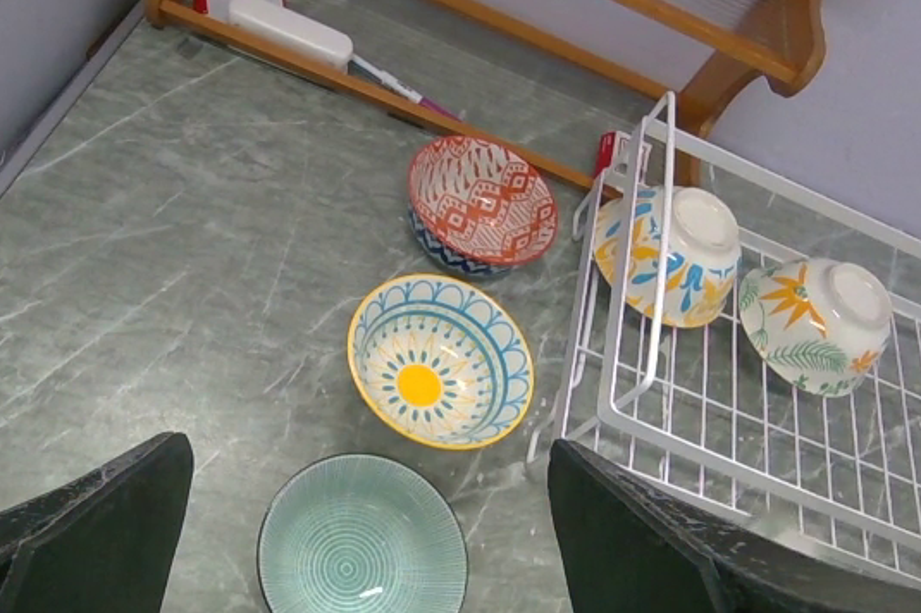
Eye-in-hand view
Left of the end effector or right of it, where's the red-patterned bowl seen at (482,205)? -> Right
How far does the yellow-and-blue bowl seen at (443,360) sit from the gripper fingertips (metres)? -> Around 0.326 m
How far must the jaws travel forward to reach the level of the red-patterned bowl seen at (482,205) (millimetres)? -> Around 368 mm
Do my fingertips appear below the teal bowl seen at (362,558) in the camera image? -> No
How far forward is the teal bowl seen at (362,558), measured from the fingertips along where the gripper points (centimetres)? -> Around 8.7 cm
